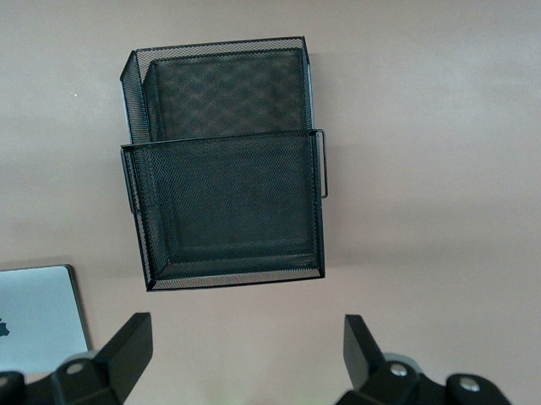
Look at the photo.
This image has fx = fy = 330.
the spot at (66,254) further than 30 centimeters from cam yes
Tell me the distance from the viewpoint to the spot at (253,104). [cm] approximately 54.3 centimeters
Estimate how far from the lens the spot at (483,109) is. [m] approximately 0.545 meters
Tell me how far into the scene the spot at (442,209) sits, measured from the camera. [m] approximately 0.579 meters
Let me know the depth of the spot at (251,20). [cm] approximately 51.8 centimeters
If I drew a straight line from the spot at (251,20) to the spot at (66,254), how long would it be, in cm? approximately 52.3 centimeters
